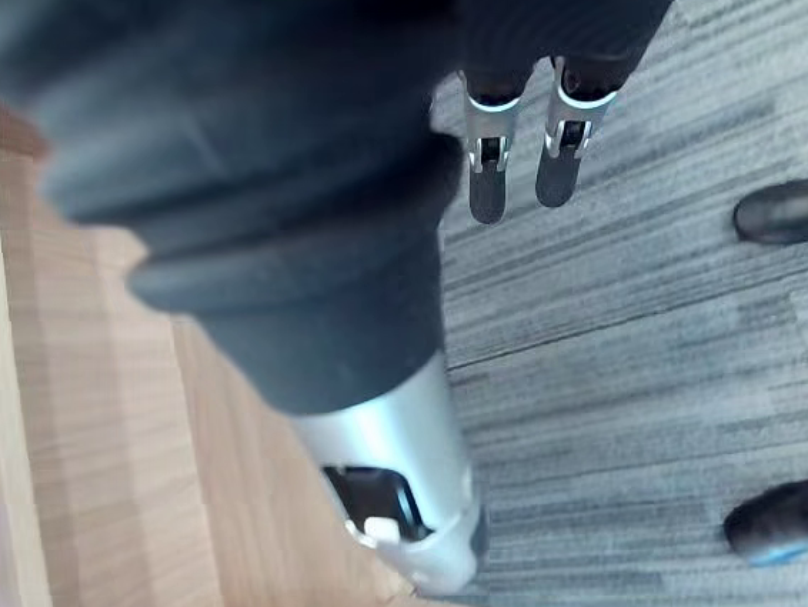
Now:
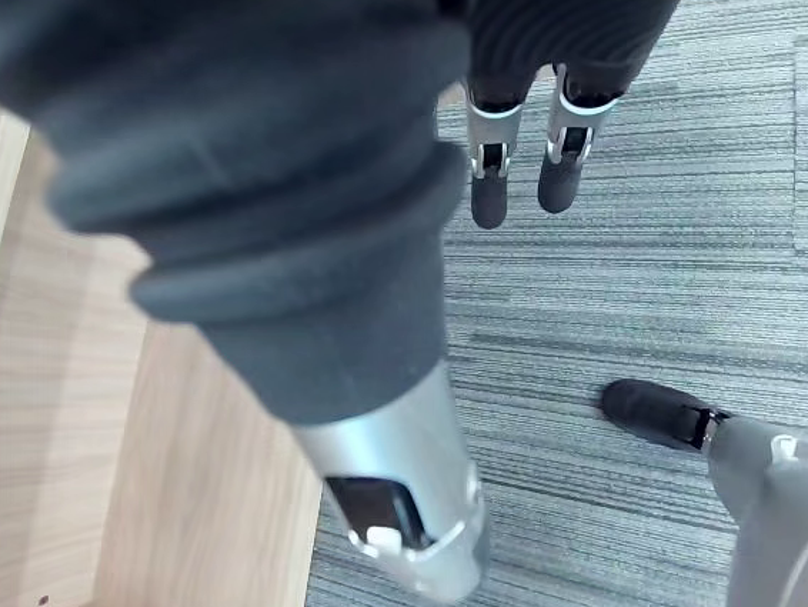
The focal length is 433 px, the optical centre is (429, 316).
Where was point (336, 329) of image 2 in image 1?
on the gripper
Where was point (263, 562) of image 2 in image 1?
hidden
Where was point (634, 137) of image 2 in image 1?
hidden
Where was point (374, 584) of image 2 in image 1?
hidden
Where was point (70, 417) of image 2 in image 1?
[142, 452]
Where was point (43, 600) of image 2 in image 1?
out of view
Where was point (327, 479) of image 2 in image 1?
on the gripper
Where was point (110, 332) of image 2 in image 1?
[147, 372]
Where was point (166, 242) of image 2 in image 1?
on the gripper
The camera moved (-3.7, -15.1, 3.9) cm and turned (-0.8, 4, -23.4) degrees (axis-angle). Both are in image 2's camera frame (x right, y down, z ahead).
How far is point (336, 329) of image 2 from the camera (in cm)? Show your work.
In image 1: it moves with the camera, so can't triangulate
Estimated depth ≈ 4.2 cm
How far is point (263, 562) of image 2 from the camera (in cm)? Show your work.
In image 1: hidden, so can't triangulate
Estimated depth ≈ 58.9 cm
